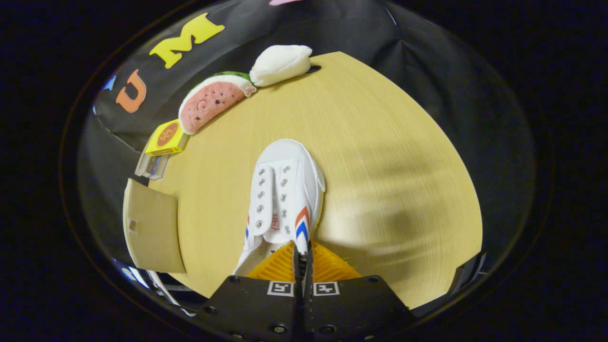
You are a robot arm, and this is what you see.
I'm checking: the white shoe seen at (284, 194) further than 39 centimetres from the camera? Answer yes or no. -> no
If I'm looking through this camera, how far away is the point at (375, 117)? -> 20.9 centimetres
How far does the white shoe seen at (284, 194) sit from the light wooden table seen at (380, 156)? -> 12.7 centimetres
Distance of the point at (347, 214) from the lens? -> 16.0 centimetres
Straight-line distance, the watermelon slice seen at (213, 100) to the point at (347, 214)? -> 45.7 centimetres
the depth at the light wooden table seen at (380, 156)? -> 17.7 centimetres
65 centimetres — is the watermelon slice seen at (213, 100) closer than that to the camera? Answer yes or no. -> yes
